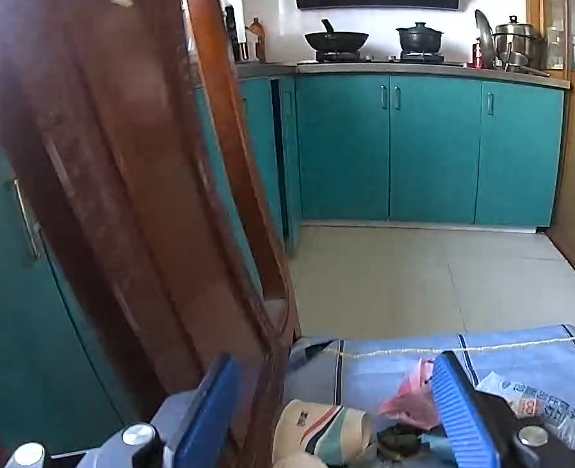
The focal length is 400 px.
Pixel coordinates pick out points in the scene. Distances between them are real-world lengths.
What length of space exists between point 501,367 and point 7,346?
0.570m

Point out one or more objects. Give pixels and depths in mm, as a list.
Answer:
- blue cloth [529, 361]: 396 mm
- pink wrapper [411, 400]: 322 mm
- striped paper cup [324, 426]: 329 mm

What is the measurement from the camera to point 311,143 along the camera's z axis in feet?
5.781

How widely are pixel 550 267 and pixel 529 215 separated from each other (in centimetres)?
35.2

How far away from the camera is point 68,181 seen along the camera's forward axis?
0.471 ft

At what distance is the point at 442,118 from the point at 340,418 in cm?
155.9

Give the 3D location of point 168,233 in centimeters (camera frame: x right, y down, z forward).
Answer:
(-7.0, -0.1, 22.2)

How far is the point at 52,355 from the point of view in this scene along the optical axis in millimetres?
404

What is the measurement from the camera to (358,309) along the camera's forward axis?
1.279 meters

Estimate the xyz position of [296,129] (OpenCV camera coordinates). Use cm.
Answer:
(3.5, -47.1, 172.5)

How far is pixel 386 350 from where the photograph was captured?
465 millimetres

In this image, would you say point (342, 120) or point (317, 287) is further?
point (342, 120)

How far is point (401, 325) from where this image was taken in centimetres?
117.2

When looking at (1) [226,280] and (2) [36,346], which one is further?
(2) [36,346]

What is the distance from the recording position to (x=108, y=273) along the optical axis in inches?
6.28

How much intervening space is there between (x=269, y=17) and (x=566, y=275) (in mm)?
2020

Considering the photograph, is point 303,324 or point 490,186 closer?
point 303,324

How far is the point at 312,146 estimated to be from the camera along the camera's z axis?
176.6 centimetres
